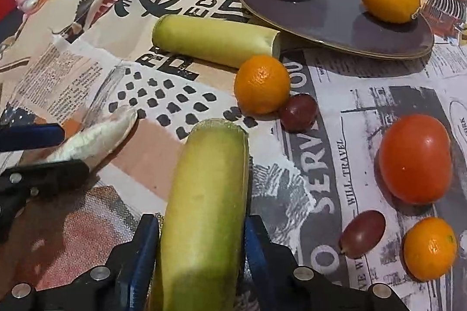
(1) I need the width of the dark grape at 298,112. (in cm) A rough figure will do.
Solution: 2cm.
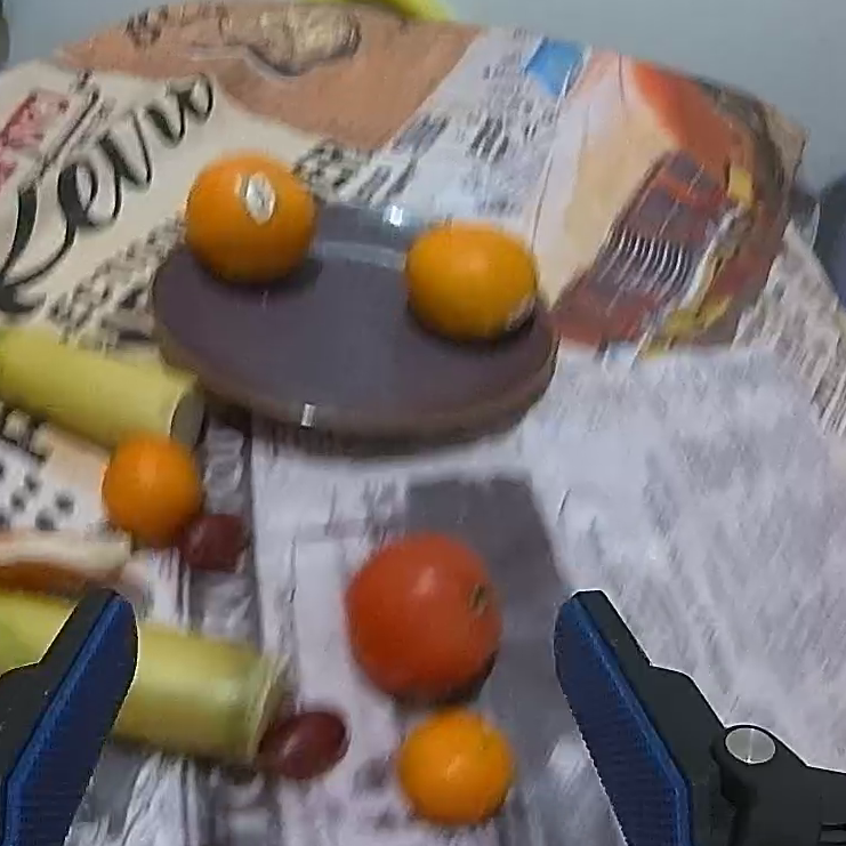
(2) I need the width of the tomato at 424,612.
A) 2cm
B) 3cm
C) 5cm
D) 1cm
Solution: C)
